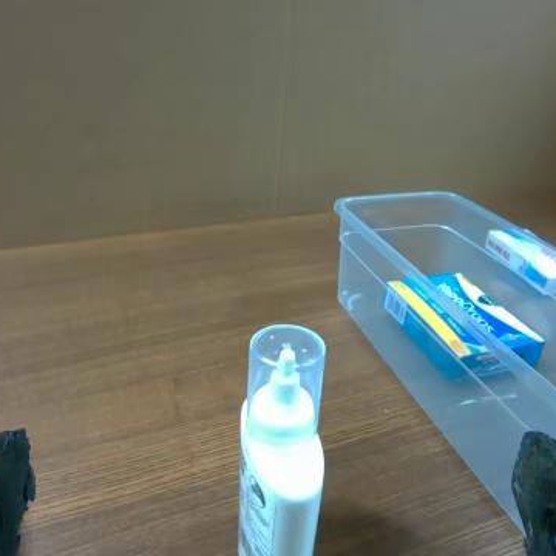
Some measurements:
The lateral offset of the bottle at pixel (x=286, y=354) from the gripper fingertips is 0.4 cm right.
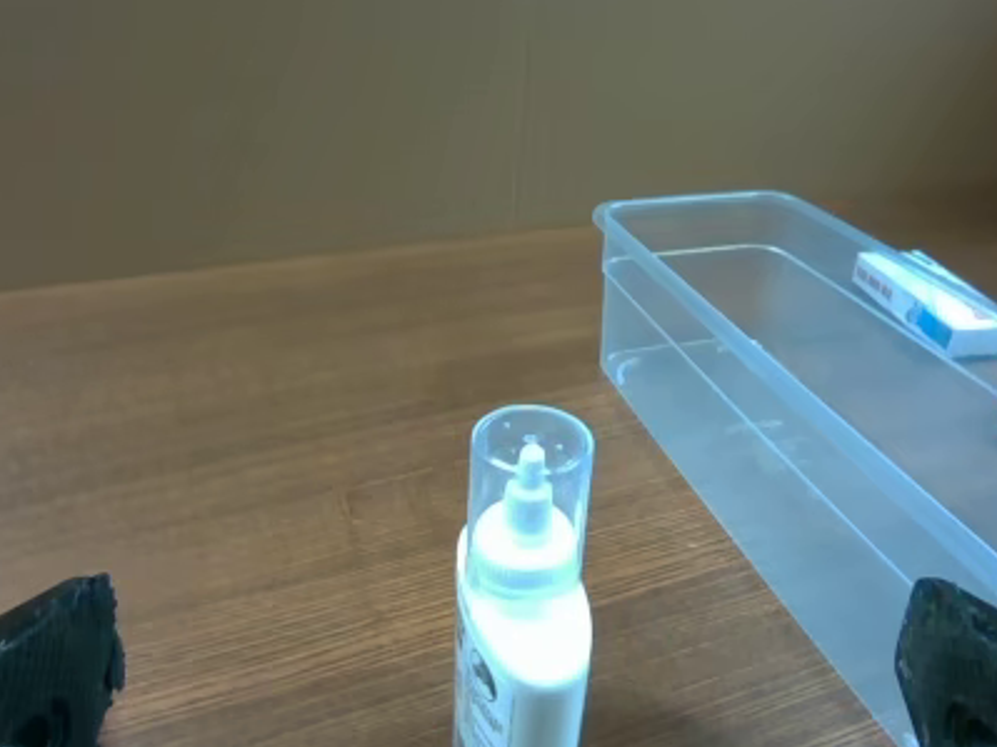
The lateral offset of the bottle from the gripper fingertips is 0.2 cm right.
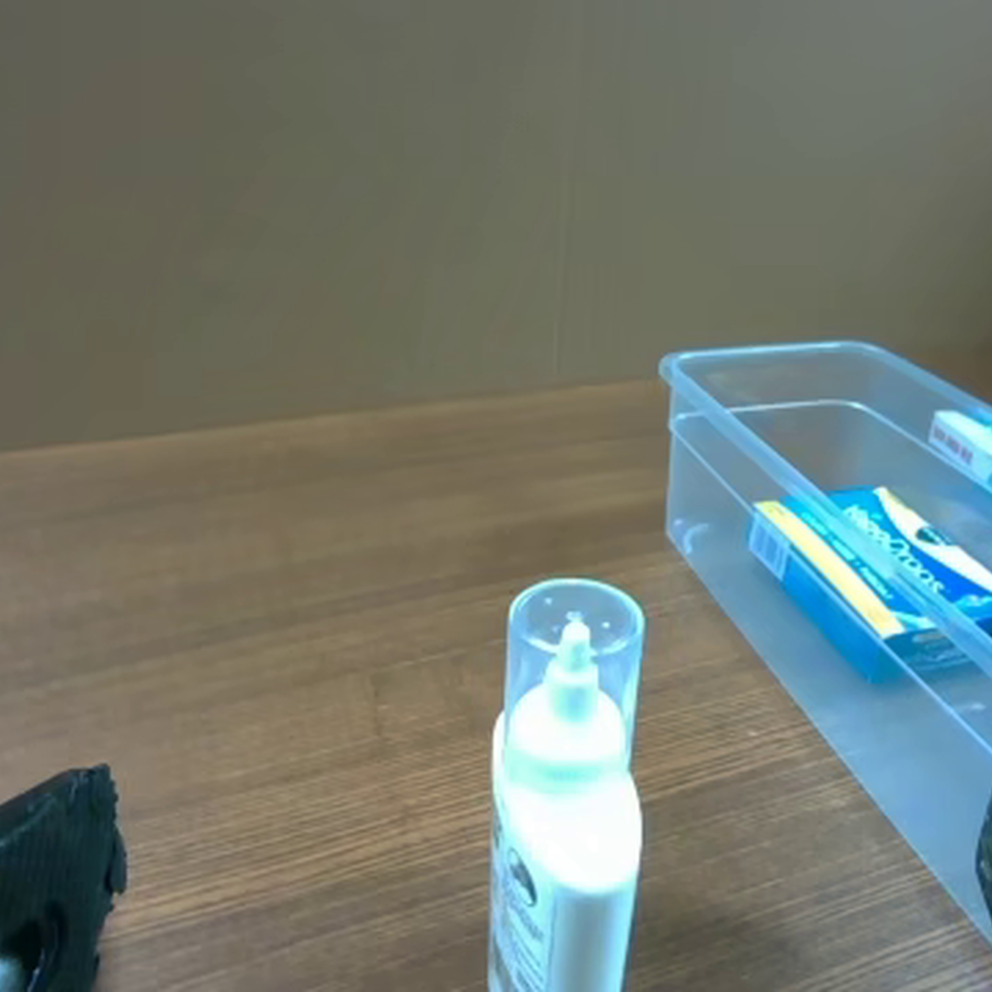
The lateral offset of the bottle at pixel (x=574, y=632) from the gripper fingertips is 0.4 cm right.
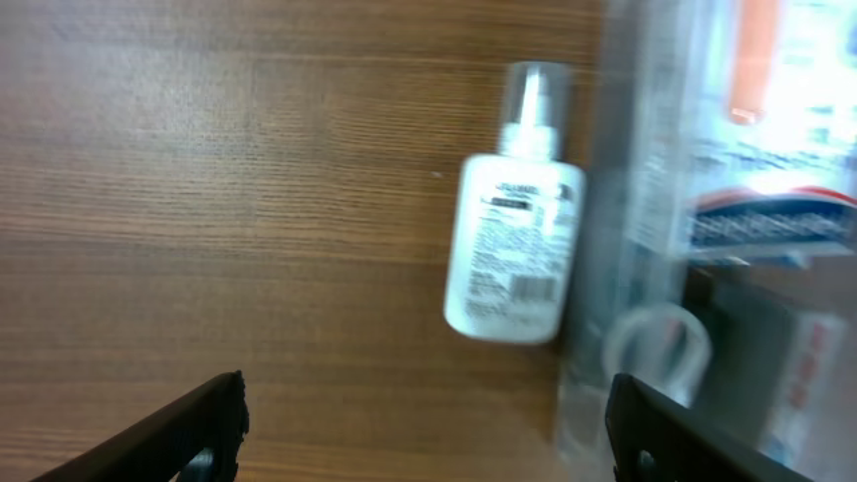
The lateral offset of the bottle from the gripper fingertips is 4.6 cm right.
